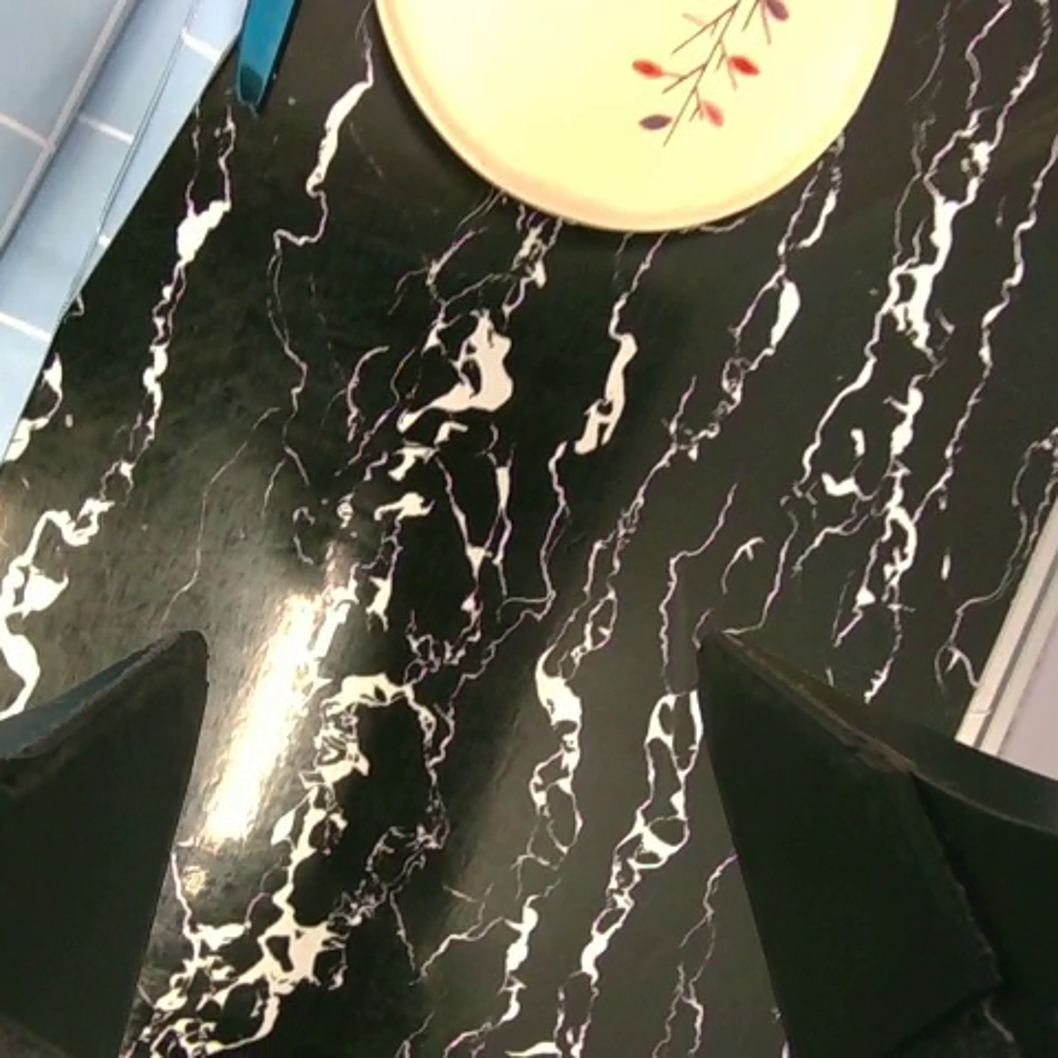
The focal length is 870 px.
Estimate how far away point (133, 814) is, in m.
0.116
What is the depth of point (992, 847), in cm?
6.8
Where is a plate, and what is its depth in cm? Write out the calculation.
Position in the image: (629, 115)
Opposite edges: (426, 115), (849, 115)
Apparent size = 849 - 426 = 423 px
True size ~ 17.1 cm
Depth = focal length * true size / apparent size = 870 * 17.1 / 423 = 35.2 cm
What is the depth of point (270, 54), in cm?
33.1
